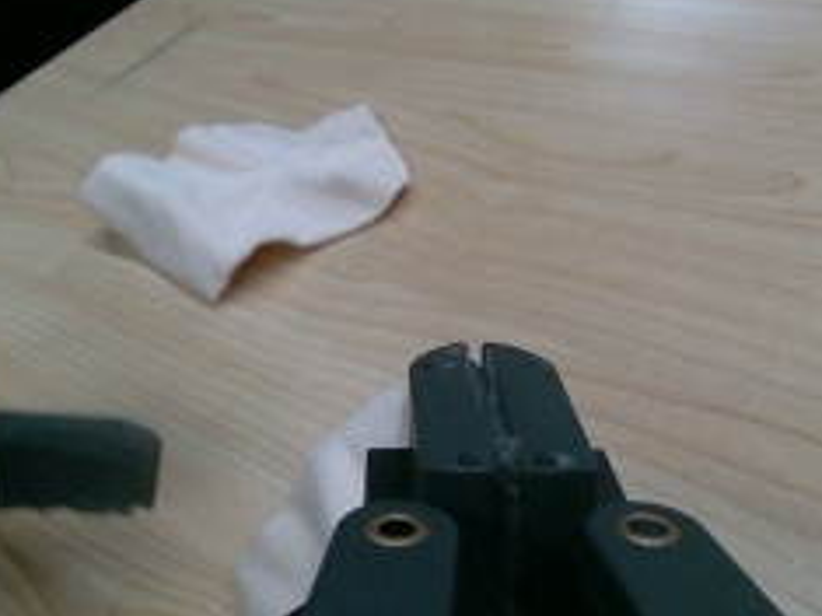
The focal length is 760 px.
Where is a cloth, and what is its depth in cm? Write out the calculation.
Position in the image: (253, 183)
Opposite edges: (132, 243), (376, 121)
Size in pixels = sqrt((376 - 132)^2 + (243 - 121)^2) = 273 px
Physical size: about 10.8 cm
Distance = focal length * physical size / size in pixels = 760 * 10.8 / 273 = 30.1 cm
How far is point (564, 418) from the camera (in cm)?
8.9
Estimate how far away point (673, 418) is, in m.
0.197
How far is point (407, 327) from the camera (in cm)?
24.0
